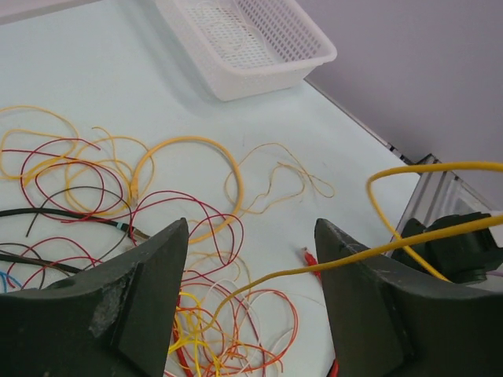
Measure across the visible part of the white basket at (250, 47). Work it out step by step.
Physical size ~ 27.3 cm
Edge pixels: (187, 50), (335, 50)
Apparent size = 335 - 187 = 148 px
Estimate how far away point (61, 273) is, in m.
0.336
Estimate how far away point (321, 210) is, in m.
0.508
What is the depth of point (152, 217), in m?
0.405
